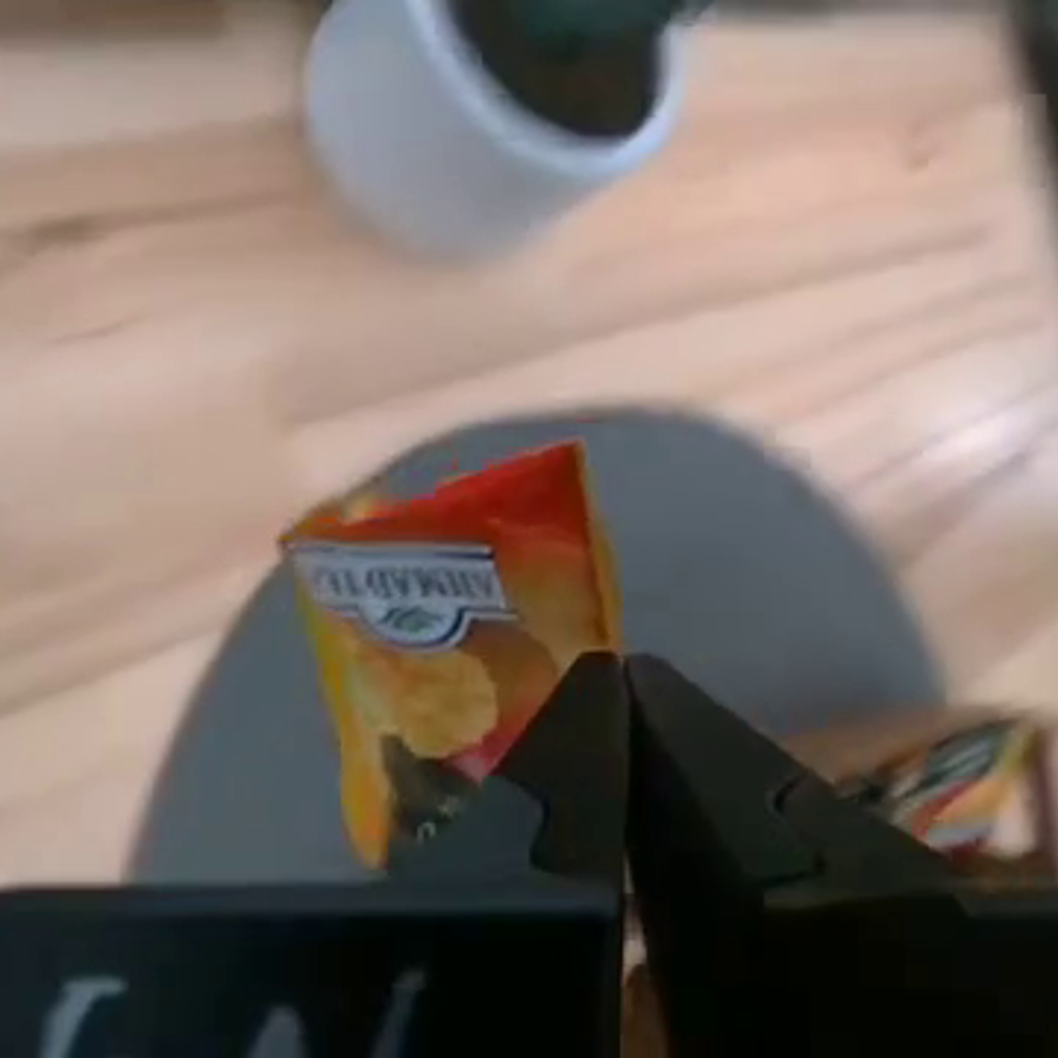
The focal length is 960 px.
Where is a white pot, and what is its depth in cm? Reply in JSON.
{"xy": [448, 163], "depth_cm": 26.4}
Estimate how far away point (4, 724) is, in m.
0.230
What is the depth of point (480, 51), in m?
0.248
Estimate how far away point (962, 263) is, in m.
0.499
